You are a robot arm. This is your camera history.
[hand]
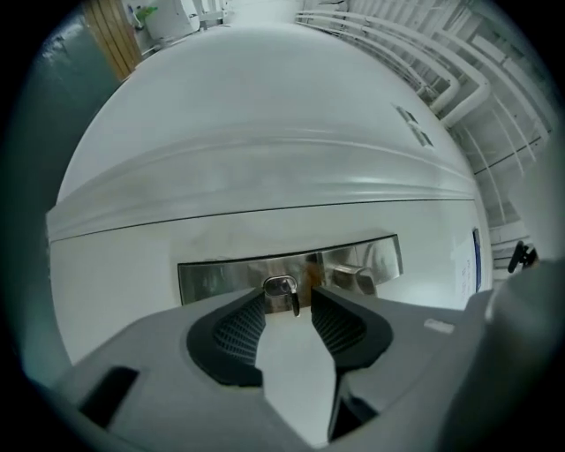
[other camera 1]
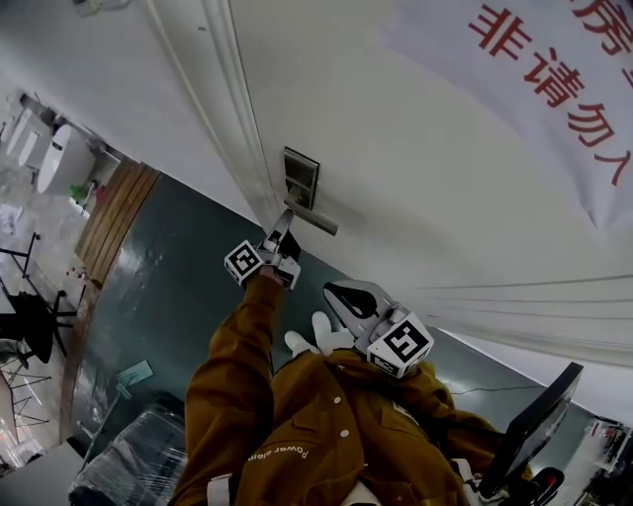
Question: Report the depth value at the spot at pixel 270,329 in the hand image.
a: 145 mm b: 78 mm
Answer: a: 145 mm

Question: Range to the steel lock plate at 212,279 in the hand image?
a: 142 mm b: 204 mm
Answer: a: 142 mm

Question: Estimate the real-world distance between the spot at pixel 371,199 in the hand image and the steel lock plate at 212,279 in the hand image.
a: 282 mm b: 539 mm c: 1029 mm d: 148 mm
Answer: a: 282 mm

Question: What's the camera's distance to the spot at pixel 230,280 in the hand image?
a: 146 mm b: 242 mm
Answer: a: 146 mm

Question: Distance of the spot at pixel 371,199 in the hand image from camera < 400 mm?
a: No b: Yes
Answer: b: Yes

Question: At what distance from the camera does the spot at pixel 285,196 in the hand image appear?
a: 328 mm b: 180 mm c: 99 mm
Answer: b: 180 mm

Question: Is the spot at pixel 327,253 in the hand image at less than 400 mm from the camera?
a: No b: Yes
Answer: b: Yes

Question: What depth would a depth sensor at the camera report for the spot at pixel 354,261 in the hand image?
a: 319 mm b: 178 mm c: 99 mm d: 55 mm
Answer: b: 178 mm

